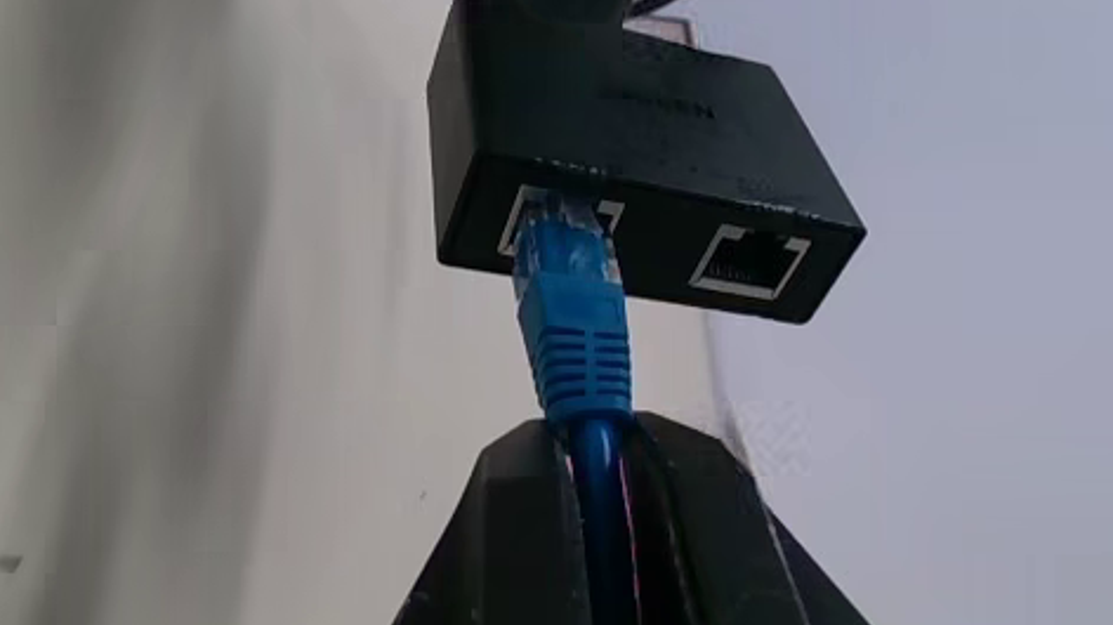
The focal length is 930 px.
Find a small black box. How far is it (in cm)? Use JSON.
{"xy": [727, 211], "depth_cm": 13.3}
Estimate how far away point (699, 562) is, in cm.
6.8
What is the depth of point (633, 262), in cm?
13.7
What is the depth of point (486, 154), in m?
0.124
